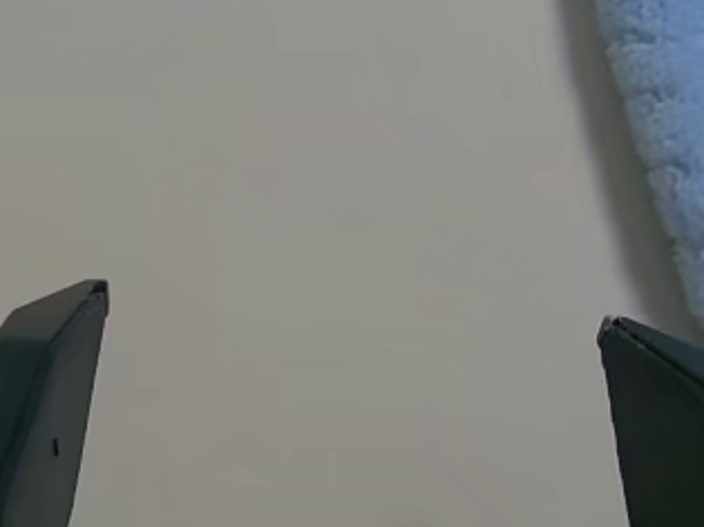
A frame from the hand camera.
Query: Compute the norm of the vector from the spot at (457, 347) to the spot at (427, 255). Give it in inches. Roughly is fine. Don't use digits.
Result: one inch
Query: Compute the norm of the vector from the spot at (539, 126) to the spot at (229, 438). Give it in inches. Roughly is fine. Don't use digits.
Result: four inches
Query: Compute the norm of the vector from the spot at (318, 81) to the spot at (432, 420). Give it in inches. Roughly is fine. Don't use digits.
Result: four inches
